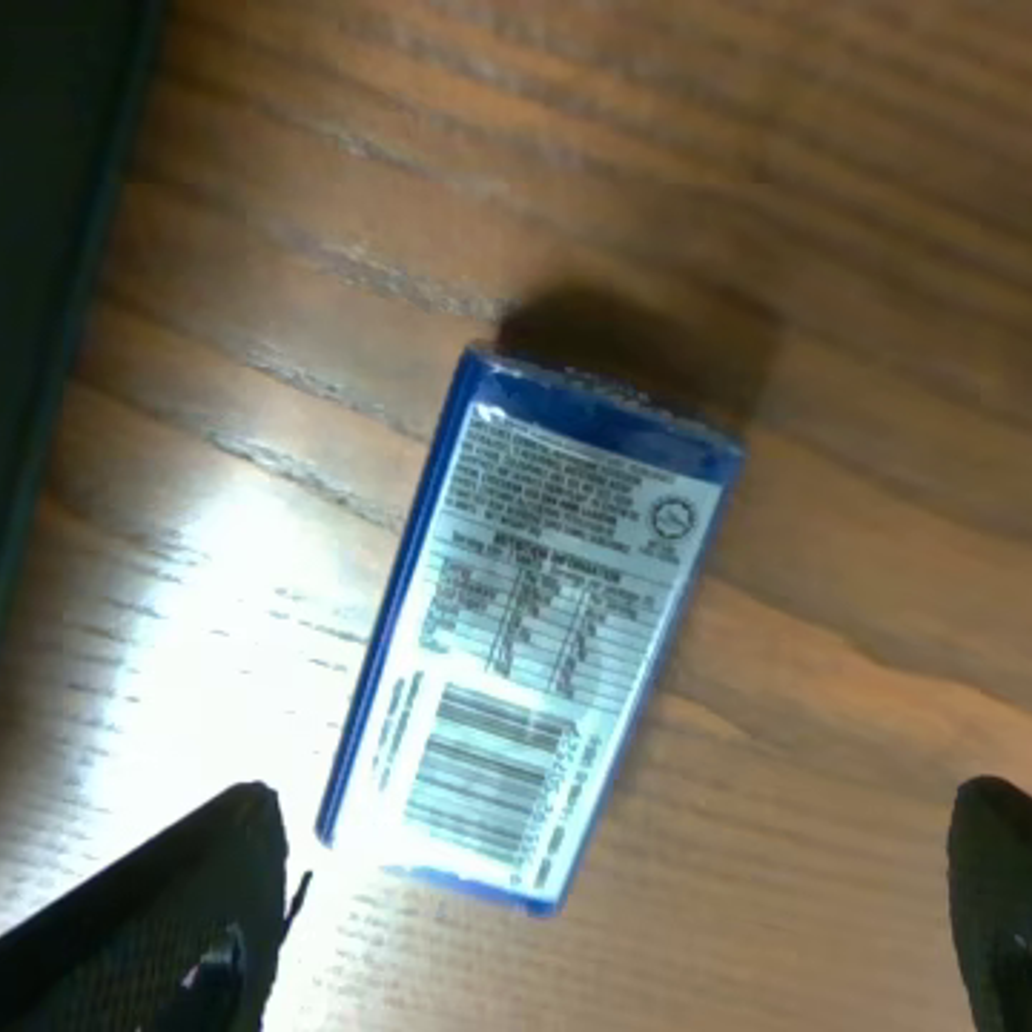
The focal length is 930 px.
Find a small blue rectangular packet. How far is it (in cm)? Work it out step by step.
Pixel: (531, 646)
Edges: (386, 594), (651, 679)
Size in pixels = √((651 - 386)² + (679 - 594)²) = 278 px
Actual size ≈ 3.8 cm
Depth = focal length × actual size / size in pixels = 930 × 3.8 / 278 = 12.7 cm
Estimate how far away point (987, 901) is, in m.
0.086
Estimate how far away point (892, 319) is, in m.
0.137
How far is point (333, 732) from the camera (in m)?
0.154
